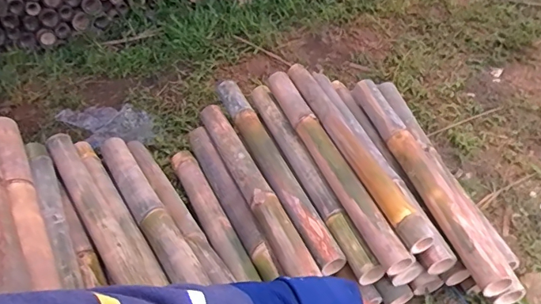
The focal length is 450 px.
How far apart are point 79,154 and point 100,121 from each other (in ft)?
0.90

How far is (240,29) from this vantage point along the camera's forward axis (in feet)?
5.62

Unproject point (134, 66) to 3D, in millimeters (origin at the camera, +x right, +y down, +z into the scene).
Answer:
(-478, -301, 1584)

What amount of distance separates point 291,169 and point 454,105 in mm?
600

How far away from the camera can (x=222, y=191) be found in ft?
3.53

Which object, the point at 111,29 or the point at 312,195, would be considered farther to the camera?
the point at 111,29

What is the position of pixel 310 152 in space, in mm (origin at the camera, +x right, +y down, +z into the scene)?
(92, 1, 1042)

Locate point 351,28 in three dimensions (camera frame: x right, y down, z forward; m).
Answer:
(0.297, -0.453, 1.653)

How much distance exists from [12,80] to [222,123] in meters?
0.87

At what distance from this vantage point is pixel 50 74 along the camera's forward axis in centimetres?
155.0

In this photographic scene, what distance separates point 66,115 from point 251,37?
0.69 metres

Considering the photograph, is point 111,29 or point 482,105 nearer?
point 482,105

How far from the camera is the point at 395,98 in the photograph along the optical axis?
1150 millimetres

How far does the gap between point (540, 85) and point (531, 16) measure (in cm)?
45.8

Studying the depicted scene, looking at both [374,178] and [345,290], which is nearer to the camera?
[345,290]

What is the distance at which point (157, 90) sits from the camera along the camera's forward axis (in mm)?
1454

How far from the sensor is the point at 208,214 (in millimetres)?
1033

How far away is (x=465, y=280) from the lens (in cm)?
90.2

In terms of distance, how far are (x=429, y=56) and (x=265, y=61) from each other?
0.55 meters

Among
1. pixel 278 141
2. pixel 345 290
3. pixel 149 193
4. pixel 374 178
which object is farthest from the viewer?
pixel 278 141

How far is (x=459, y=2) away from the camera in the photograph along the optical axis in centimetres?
177.9

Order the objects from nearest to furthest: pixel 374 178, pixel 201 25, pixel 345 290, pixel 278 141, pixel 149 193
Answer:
pixel 345 290 → pixel 374 178 → pixel 149 193 → pixel 278 141 → pixel 201 25

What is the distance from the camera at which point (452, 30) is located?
5.366 ft
